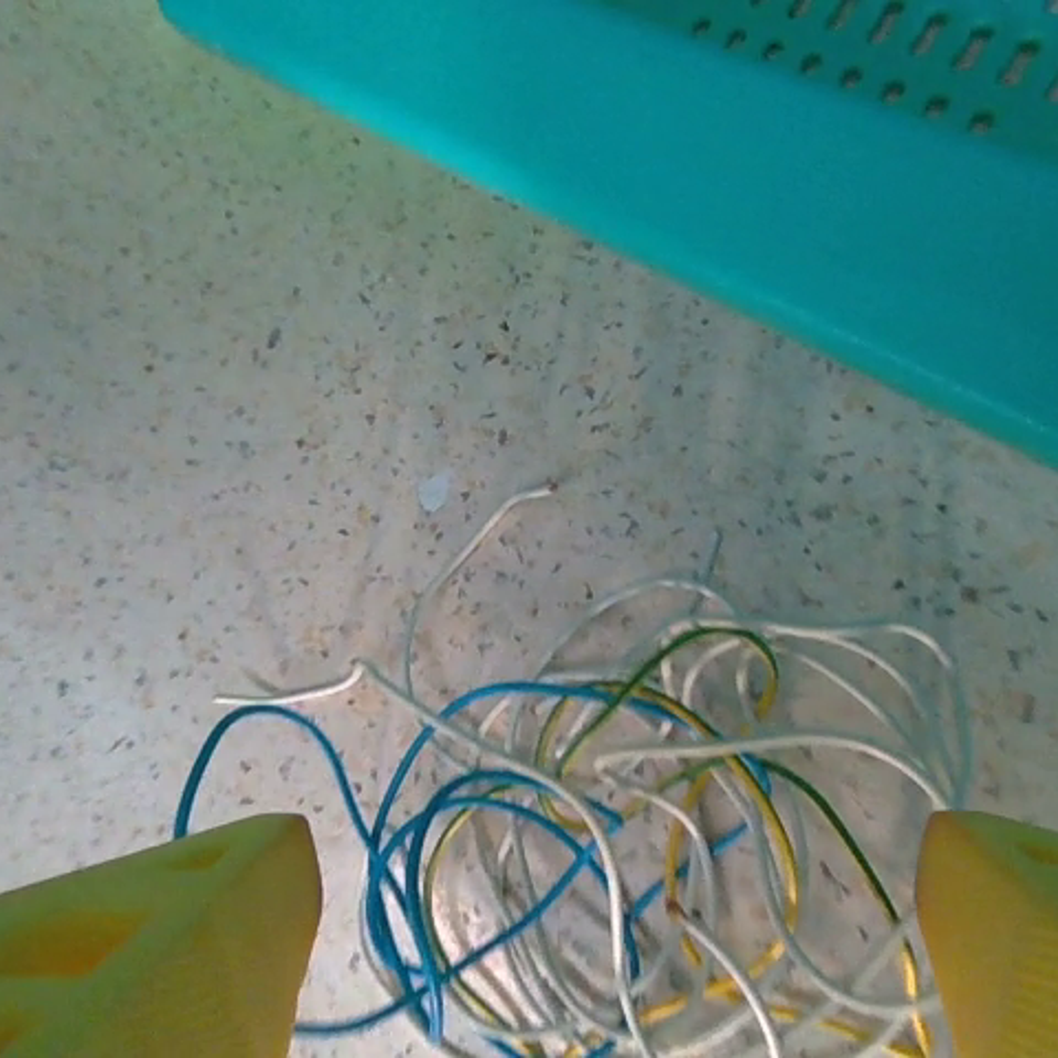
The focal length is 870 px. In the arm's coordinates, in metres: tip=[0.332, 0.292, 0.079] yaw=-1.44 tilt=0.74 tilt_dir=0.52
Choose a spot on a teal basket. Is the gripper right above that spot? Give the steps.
Teal basket: pixel (1028, 210)
Where the gripper would land: (737, 803)
Offset right in the picture ~ 0.041 m
Offset up in the picture ~ 0.045 m
Picture right, in the arm's axes = (cos(yaw), sin(yaw)) = (cos(-1.44), sin(-1.44)) = (0.130, -0.991)
Picture up, in the arm's axes = (-sin(yaw), cos(yaw)) = (0.991, 0.130)
Move = offset right * picture right + offset up * picture up = 0.041 * (0.130, -0.991) + 0.045 * (0.991, 0.130) = (0.050, -0.035) m
Target = tip + move = (0.332, 0.292) + (0.050, -0.035) = (0.382, 0.257) m
Distance to move = sqrt(0.050**2 + (-0.035)**2) = 0.061 m
Lined up (within 0.02 m)? 0.061 >= 0.02, so no
